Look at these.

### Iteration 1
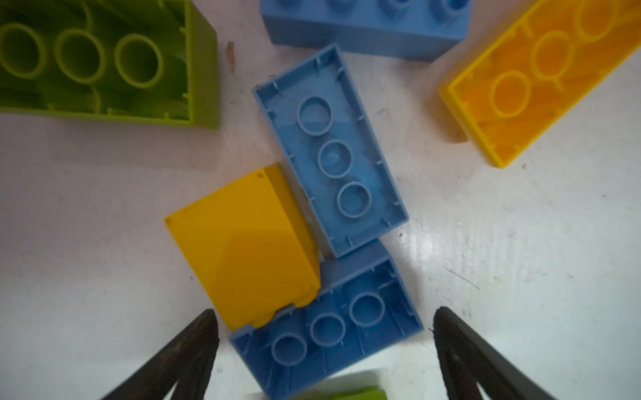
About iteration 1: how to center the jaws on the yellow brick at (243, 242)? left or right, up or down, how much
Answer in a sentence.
Slide 2.2 centimeters to the left and 4.7 centimeters up.

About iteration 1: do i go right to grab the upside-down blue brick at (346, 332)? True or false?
true


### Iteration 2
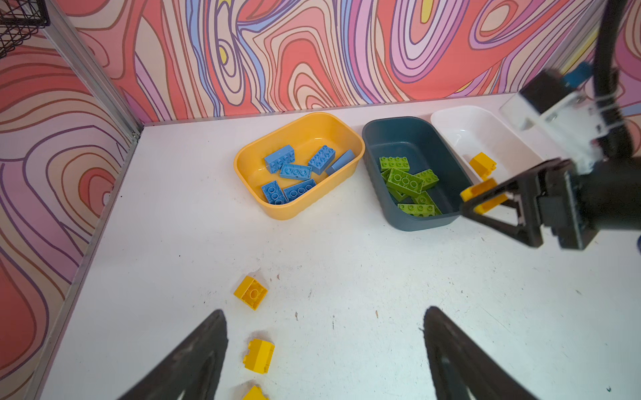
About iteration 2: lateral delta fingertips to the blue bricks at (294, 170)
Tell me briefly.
For the blue bricks at (294, 170): 5.3 centimeters to the left.

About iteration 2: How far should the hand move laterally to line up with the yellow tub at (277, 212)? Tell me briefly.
Looks like 7.2 centimeters to the left.

